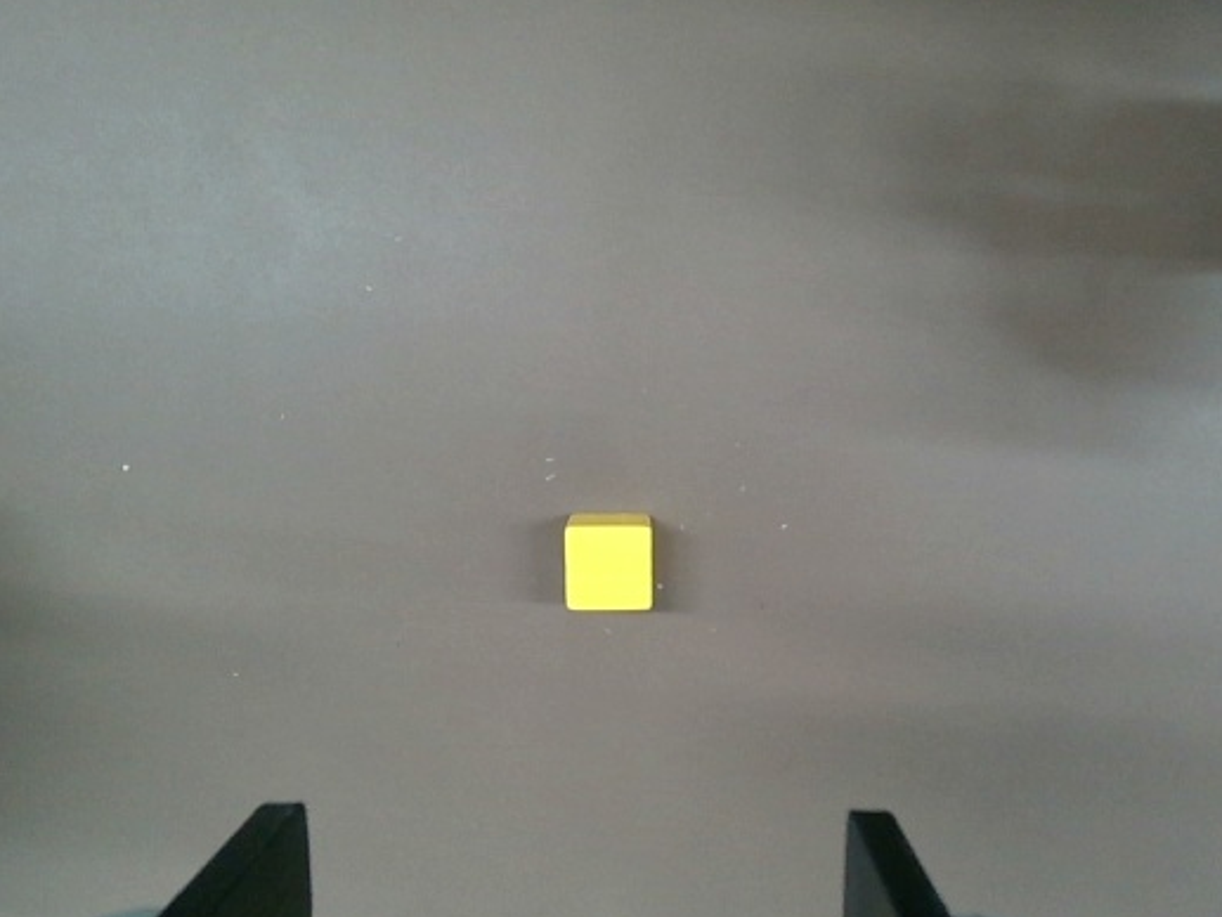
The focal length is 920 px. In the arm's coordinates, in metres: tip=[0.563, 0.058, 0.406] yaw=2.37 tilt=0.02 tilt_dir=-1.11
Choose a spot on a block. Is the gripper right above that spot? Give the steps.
Block: at (606, 544)
Spot straight below the gripper: (633, 535)
Error right in the image ≈ -0.016 m
Error up in the image ≈ -0.005 m
Image right, in the arm's axes = (cos(yaw), sin(yaw)) = (cos(2.37), sin(2.37)) = (-0.717, 0.697)
Image up, in the arm's axes = (-sin(yaw), cos(yaw)) = (-0.697, -0.717)
Move = error right × image right + error up × image up = -0.016 × (-0.717, 0.697) + (-0.005) × (-0.697, -0.717) = (0.015, -0.008) m
Goal = tip + move = (0.563, 0.058) + (0.015, -0.008) = (0.578, 0.050) m
Distance to move = √(0.015² + (-0.008)²) = 0.017 m
Lined up (within 0.02 m)? 0.017 < 0.02, so yes
